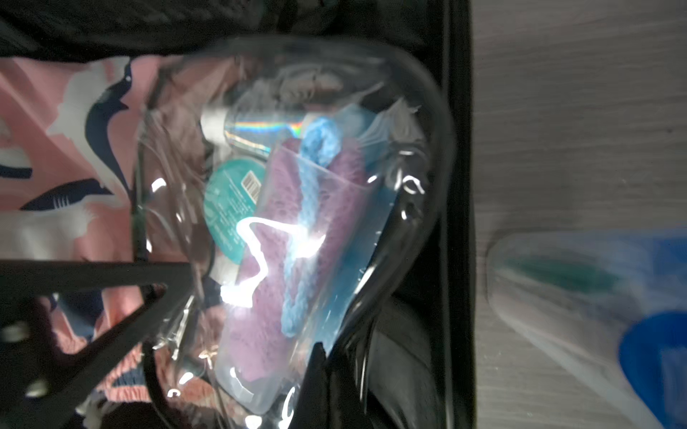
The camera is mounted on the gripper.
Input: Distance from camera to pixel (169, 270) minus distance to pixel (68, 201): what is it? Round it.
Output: -3 centimetres.
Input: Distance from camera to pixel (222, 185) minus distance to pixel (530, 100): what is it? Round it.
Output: -7 centimetres.
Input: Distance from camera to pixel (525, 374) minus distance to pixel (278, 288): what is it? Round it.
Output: 7 centimetres.
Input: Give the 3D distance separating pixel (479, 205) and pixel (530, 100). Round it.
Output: 8 centimetres.
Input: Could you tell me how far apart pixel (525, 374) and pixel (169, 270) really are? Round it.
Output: 24 centimetres.
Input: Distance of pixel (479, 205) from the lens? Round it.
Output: 19 centimetres.
